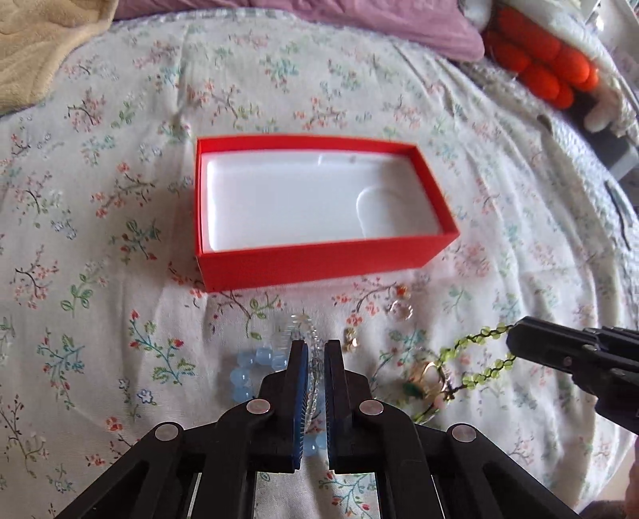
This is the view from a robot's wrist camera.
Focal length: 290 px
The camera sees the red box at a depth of 172 millimeters.
